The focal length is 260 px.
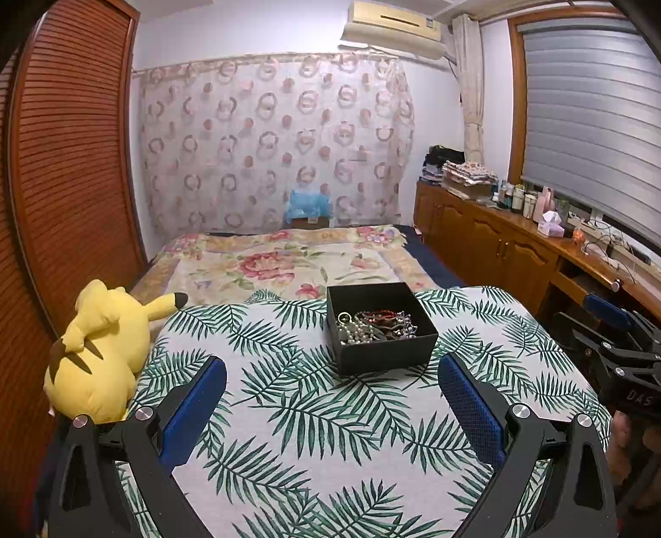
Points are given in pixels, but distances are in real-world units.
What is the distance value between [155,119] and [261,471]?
7.872 feet

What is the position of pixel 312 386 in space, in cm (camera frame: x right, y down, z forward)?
(-2.3, 14.5, 30.4)

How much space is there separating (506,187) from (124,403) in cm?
231.6

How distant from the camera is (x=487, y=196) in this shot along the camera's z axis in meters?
1.65

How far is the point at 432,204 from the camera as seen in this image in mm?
2070

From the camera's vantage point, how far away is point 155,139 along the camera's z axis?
1.63 meters

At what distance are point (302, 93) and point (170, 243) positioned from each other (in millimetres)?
1493

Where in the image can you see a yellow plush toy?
[97,350]

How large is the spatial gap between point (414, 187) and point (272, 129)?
1.36 metres

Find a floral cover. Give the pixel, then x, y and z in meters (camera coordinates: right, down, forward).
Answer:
(286,265), at (-0.202, -0.017, 1.212)

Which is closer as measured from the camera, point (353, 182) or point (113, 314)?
point (113, 314)

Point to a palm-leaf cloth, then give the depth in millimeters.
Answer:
(291, 419), 260 millimeters

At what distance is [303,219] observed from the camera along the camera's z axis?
206.3 cm

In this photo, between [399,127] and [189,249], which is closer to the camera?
[189,249]

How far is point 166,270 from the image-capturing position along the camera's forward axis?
104.8 cm

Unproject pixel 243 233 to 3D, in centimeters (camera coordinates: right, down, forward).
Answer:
(-74.2, -31.0, 216.1)

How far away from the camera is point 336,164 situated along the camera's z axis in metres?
2.08

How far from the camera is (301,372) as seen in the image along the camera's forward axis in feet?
1.06

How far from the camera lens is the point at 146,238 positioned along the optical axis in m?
1.97

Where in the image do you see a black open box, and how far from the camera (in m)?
[387,353], 0.308 m

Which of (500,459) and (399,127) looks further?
(399,127)
